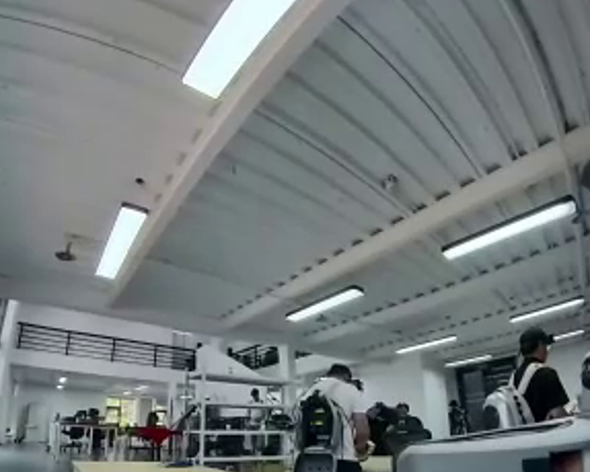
Q: So is pixel (395, 265) further from the camera than 2 metres, would you say? Write 1 for yes and 0 for no.
A: 1
Q: Say the depth of pixel (247, 193).
A: 2.59 metres.
Q: Is pixel (414, 103) less than 1 metre away from where the picture was taken? Write 1 for yes and 0 for no.
A: 0
Q: How far into the scene is pixel (233, 195), counting from the camera?
A: 2.59 metres.
Q: pixel (352, 267) or pixel (414, 273) nearer to camera
A: Pixel (352, 267).
Q: Estimate the distance from the camera to pixel (38, 234).
A: 2.54 metres.
